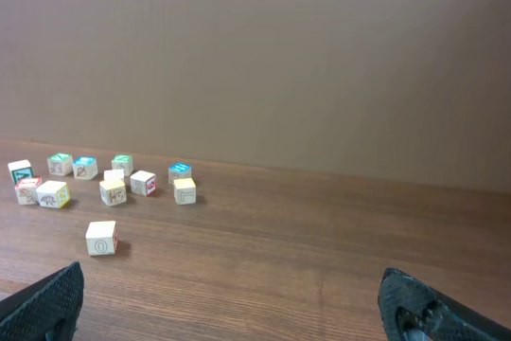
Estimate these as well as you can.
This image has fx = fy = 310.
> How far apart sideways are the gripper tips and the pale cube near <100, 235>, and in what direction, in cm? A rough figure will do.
16 centimetres left.
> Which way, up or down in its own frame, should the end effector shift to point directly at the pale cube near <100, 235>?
Down.
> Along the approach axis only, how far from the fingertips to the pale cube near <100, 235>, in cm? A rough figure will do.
~22 centimetres.
